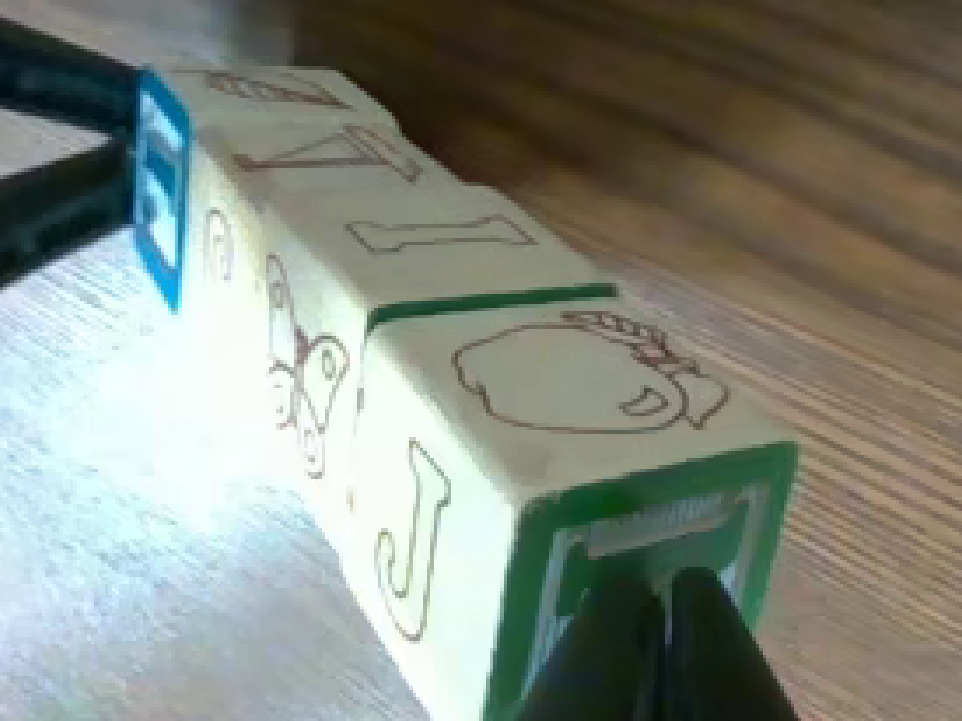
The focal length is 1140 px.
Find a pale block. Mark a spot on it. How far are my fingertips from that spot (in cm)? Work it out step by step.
Where the fingertips would meet: at (645, 623), depth ≈ 9.5 cm
Pale block: at (543, 407), depth ≈ 9.7 cm
Forward = object depth - fingertip depth = 9.7 - 9.5 = 0.2 cm
Right of the fingertips ≈ -0.9 cm
Down from the fingertips ≈ -1.8 cm
Total distance = sqrt(forward^2 + right^2 + down^2) = sqrt(0.2^2 + (-0.9)^2 + (-1.8)^2) = 2.0 cm
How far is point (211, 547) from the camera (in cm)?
23.6
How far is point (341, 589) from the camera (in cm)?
21.7
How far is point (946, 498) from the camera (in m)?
0.149
